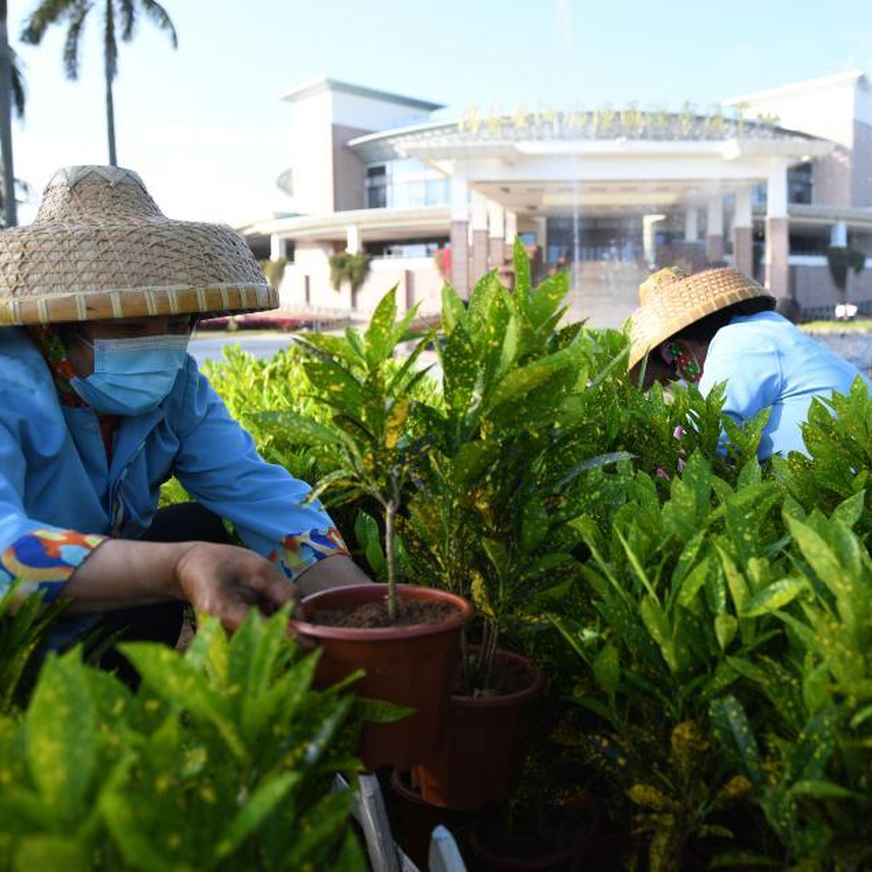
Query: How far is the woman wearing straw hat at x=82, y=427 located from the wide-brimmed straw hat at x=93, y=263, in feet? Answer in JSON.
Result: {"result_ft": 0.8}
Query: Find the distance between the wide-brimmed straw hat at x=93, y=263 and the camera. (Unit: feet) Answer in JSON.
Result: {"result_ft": 4.8}
Query: Depth-wise, the white face mask or pixel x=483, y=527: which comes first? Answer in JSON.
Result: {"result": "pixel x=483, y=527"}
Query: camera to the woman wearing straw hat at x=82, y=427 distance pls
(Unit: feet) Answer in JSON.
Result: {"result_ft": 5.2}
Query: Say the depth of pixel x=30, y=273. (Unit: feet) Answer in JSON.
Result: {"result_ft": 4.8}
